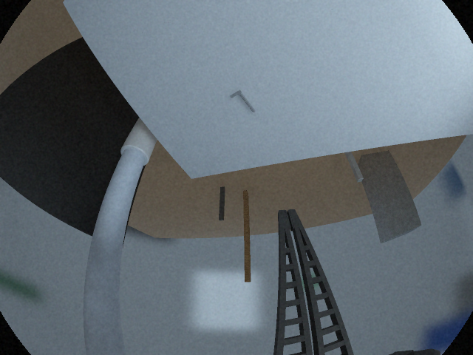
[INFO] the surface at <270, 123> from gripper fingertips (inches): 11.3
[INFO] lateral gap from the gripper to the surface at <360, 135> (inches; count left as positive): -12.2
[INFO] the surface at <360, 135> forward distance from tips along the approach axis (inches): 10.6
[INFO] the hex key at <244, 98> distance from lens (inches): 11.7
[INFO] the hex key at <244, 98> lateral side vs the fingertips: left
